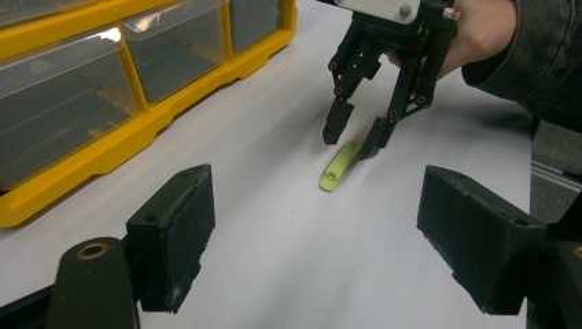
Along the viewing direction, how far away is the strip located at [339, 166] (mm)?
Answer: Its depth is about 266mm.
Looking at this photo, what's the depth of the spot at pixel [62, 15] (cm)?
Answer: 18.6cm or so.
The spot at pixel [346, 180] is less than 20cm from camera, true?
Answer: no
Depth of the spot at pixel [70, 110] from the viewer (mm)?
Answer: About 219mm from the camera.
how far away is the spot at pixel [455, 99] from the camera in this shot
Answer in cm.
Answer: It's roughly 37.5cm from the lens.
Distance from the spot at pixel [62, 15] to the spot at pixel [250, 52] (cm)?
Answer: About 21.1cm.
